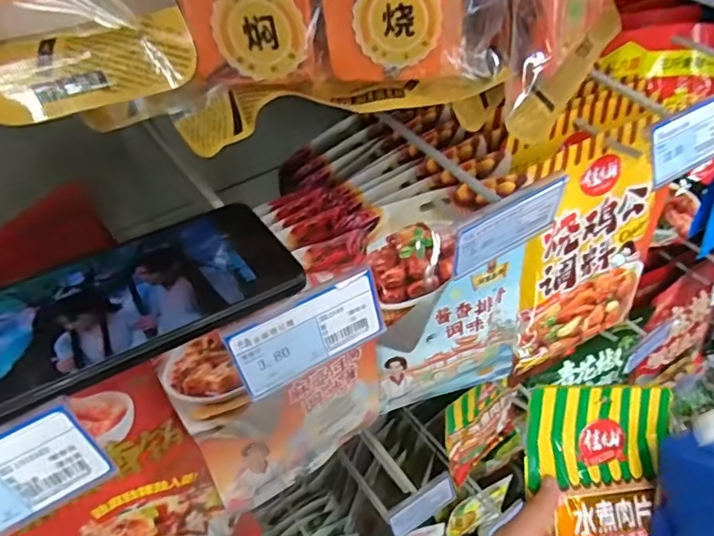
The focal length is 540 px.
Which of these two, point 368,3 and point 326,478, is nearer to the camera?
point 368,3

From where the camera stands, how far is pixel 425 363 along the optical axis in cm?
44.9

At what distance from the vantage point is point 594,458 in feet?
1.271

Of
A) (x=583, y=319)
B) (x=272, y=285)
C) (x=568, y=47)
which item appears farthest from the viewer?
(x=583, y=319)

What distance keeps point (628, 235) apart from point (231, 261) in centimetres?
38.7

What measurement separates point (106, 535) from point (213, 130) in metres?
0.267

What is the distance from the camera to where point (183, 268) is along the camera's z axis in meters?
0.281

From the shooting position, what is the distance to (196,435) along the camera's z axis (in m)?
0.363

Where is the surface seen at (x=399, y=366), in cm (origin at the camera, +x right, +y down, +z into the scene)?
(3.7, 8.5, 44.7)

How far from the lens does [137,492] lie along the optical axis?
357 mm

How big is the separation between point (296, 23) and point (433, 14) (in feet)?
0.202

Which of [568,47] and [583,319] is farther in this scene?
[583,319]

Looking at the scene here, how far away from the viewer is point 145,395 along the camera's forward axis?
33.6cm

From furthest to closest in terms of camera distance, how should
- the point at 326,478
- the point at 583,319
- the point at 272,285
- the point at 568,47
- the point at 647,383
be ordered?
the point at 326,478 > the point at 647,383 > the point at 583,319 > the point at 568,47 > the point at 272,285

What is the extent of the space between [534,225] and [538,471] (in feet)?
0.578

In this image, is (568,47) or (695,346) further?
(695,346)

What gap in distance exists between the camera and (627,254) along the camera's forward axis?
509mm

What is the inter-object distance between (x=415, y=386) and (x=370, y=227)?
0.167 m

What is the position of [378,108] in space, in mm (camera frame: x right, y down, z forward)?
(13, -79, 294)

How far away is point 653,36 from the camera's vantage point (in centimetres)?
54.4

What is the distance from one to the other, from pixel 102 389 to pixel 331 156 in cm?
23.1

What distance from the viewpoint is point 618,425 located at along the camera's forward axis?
0.403m

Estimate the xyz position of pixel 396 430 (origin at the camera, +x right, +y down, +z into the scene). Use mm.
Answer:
(81, 327, 1044)
